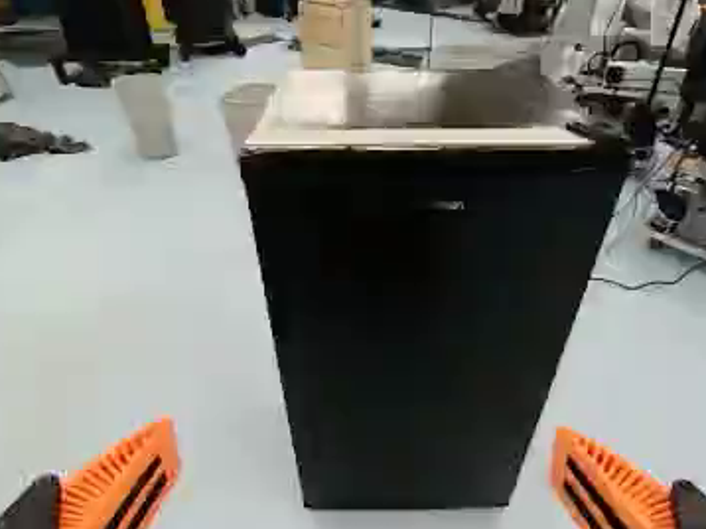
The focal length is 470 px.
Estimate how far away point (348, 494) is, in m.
1.023
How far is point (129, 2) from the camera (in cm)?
379.7
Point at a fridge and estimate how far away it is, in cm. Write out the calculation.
Location: (434, 322)
Edge pixels: (266, 309), (596, 259)
Span in pixels = √((596 − 266)² + (309 − 259)²) = 334 px
Real span ≈ 47.1 cm
Depth = focal length × real span ÷ span in pixels = 470 × 47.1 ÷ 334 = 66.3 cm
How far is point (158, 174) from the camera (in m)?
2.530
